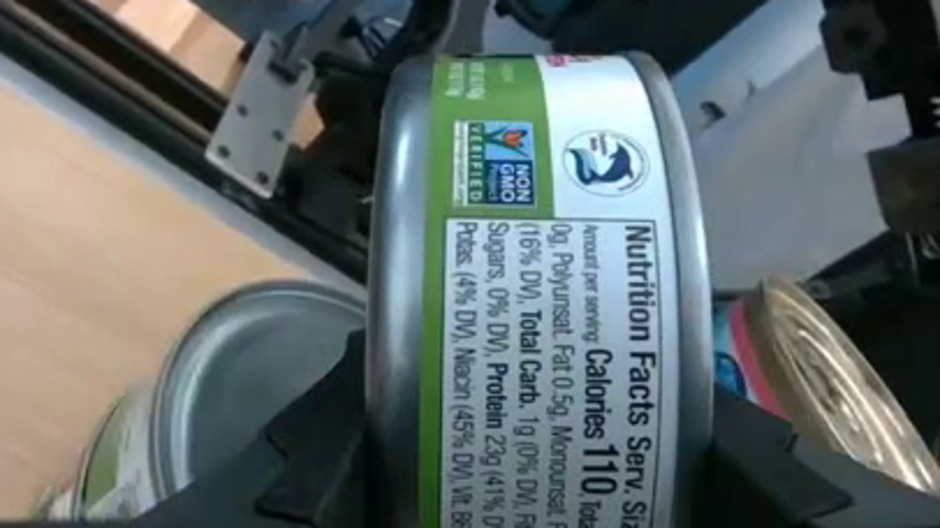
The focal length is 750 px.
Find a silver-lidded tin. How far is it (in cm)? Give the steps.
Position in the image: (538, 357)
Edge pixels: (369, 353), (709, 353)
Size in pixels = 709 - 369 = 340 px
Real size ≈ 3.3 cm
Distance = focal length × real size / size in pixels = 750 × 3.3 / 340 = 7.3 cm
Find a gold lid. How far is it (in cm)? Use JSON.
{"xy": [834, 399], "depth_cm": 19.0}
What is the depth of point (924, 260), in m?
0.26
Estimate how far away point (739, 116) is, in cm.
300.4
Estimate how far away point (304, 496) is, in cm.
6.2
